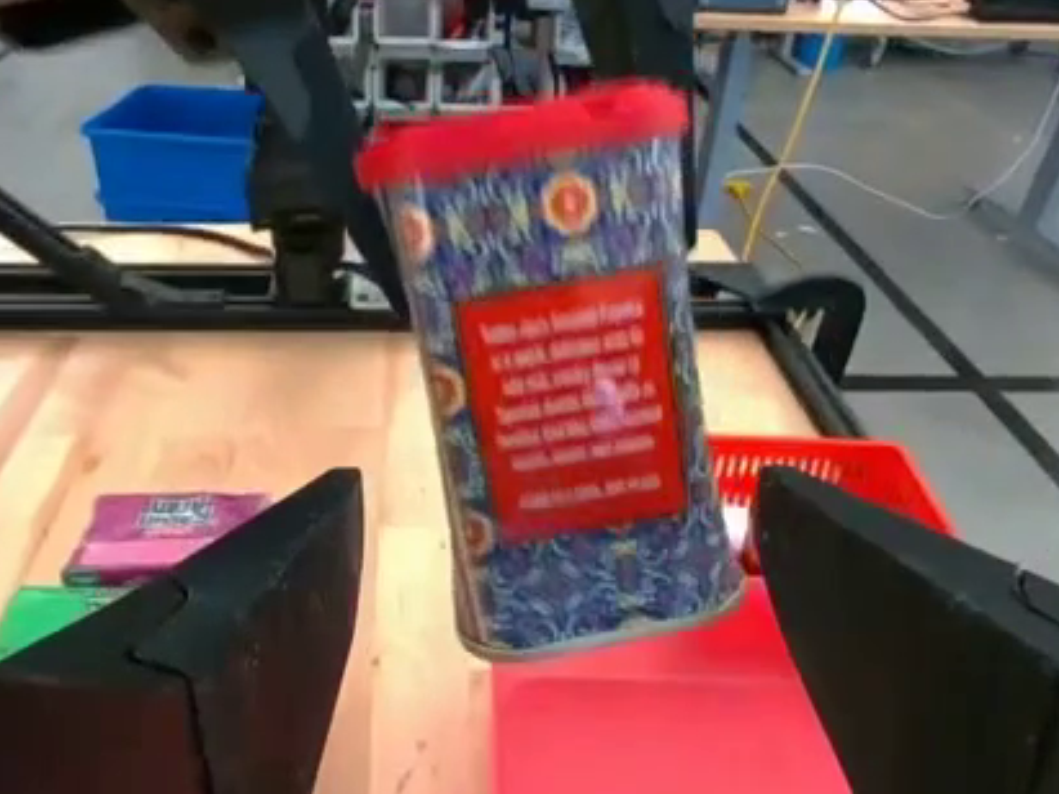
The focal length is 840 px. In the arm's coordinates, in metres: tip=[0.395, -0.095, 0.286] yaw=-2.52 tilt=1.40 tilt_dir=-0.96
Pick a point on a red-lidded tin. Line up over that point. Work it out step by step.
Red-lidded tin: at (573, 367)
Where the gripper would land: (539, 619)
Error right in the picture ~ 0.002 m
Error up in the picture ~ 0.015 m
Picture right, in the arm's axes = (cos(yaw), sin(yaw)) = (cos(-2.52), sin(-2.52)) = (-0.813, -0.582)
Picture up, in the arm's axes = (-sin(yaw), cos(yaw)) = (0.582, -0.813)
Move = error right * picture right + error up * picture up = 0.002 * (-0.813, -0.582) + 0.015 * (0.582, -0.813) = (0.007, -0.013) m
Goal = tip + move = (0.395, -0.095) + (0.007, -0.013) = (0.402, -0.108) m
Distance to move = sqrt(0.007**2 + (-0.013)**2) = 0.015 m
Lined up already (within 0.02 m)? 0.015 < 0.02, so yes
